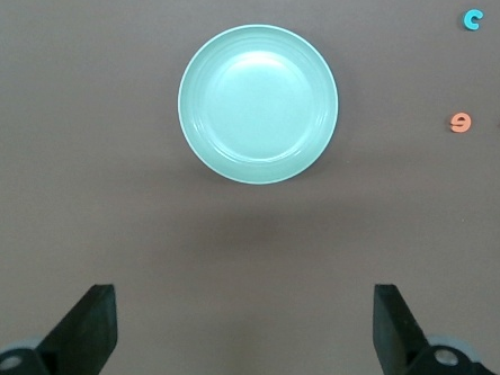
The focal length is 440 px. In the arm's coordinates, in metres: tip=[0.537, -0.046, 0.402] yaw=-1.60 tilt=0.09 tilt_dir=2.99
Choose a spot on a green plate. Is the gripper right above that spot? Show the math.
Green plate: pixel (259, 95)
Spot straight below the gripper: (269, 122)
Error right in the picture: about -0.011 m
Error up in the picture: about 0.035 m
Picture right, in the arm's axes = (cos(yaw), sin(yaw)) = (cos(-1.60), sin(-1.60)) = (-0.029, -1.000)
Picture up, in the arm's axes = (-sin(yaw), cos(yaw)) = (1.000, -0.029)
Move = error right * picture right + error up * picture up = -0.011 * (-0.029, -1.000) + 0.035 * (1.000, -0.029) = (0.035, 0.010) m
Target = tip + move = (0.537, -0.046) + (0.035, 0.010) = (0.572, -0.036) m
Length of the move = sqrt(0.035^2 + 0.010^2) = 0.036 m
Lined up (within 0.02 m)? 0.036 >= 0.02, so no
